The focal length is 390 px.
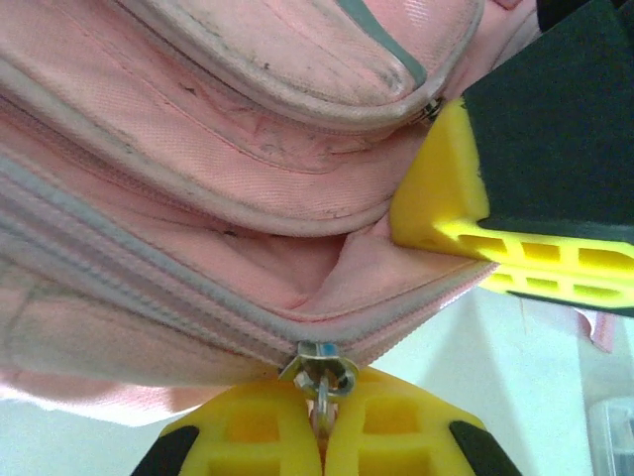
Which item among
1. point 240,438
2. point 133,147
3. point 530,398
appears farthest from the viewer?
point 530,398

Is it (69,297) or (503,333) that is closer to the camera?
(69,297)

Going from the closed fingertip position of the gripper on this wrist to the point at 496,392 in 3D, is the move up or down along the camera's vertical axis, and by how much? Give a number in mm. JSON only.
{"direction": "down", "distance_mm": 37}

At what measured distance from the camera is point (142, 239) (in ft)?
0.255

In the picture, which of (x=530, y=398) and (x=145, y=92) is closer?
(x=145, y=92)

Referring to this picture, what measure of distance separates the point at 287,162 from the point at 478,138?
51 millimetres

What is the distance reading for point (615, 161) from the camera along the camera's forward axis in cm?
6.5

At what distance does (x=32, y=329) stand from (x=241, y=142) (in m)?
0.062

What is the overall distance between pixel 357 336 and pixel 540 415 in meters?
0.154

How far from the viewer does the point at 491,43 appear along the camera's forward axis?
0.521ft

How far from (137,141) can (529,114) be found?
84mm

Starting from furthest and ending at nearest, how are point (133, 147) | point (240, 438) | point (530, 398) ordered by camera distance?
1. point (530, 398)
2. point (133, 147)
3. point (240, 438)

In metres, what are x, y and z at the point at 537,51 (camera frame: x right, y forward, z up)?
(0.046, 0.080, 0.038)

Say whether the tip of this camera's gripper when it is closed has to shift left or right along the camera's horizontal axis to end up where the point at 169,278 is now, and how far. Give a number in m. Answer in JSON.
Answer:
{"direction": "left", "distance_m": 0.031}

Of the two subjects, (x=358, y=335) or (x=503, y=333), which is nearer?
(x=358, y=335)

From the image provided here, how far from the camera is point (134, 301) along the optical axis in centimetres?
7.6

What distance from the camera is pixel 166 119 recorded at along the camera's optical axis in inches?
3.67

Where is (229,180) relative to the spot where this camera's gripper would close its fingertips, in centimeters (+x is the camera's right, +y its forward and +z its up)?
(-2.4, 0.4, 4.9)

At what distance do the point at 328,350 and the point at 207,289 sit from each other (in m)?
0.027

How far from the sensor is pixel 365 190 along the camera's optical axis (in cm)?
11.9

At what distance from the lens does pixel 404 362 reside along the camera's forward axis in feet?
0.534

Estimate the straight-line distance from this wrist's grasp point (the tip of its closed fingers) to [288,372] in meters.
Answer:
0.019

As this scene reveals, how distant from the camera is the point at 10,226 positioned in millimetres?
71

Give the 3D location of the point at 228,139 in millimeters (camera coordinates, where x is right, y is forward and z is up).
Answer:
(-23, 101, 25)

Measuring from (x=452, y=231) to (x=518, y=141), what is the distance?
0.022 meters

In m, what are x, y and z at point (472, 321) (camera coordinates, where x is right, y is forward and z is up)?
(0.073, 0.183, -0.041)

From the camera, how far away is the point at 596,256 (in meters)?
0.076
